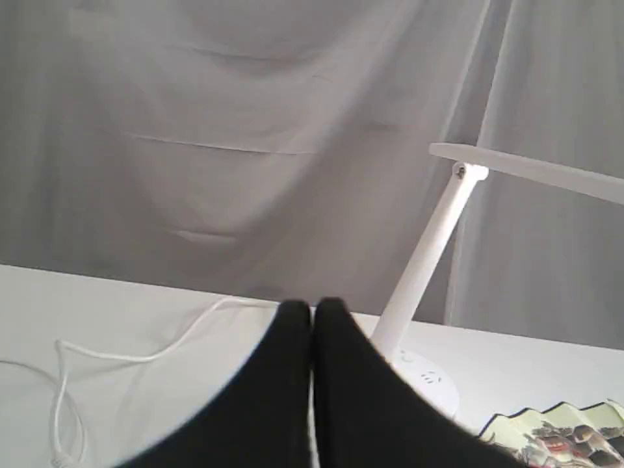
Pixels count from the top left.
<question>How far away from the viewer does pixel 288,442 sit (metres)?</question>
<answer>~0.067m.</answer>
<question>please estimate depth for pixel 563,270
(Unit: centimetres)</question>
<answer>~164.3cm.</answer>
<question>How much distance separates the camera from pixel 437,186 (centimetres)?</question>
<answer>~158.5cm.</answer>
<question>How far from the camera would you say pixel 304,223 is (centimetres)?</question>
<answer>~164.2cm.</answer>
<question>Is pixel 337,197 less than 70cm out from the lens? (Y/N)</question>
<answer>N.</answer>
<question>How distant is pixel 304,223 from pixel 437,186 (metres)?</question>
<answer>~0.378m.</answer>
